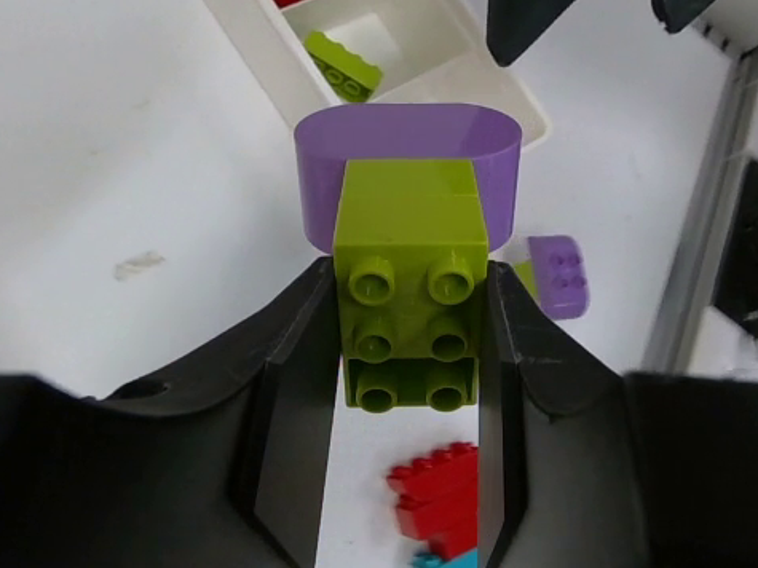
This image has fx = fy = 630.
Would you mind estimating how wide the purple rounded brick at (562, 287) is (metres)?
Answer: 0.037m.
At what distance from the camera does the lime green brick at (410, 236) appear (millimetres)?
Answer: 130mm.
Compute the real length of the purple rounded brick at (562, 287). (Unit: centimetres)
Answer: 5.9cm.
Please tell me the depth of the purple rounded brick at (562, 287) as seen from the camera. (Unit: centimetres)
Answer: 43.9cm.
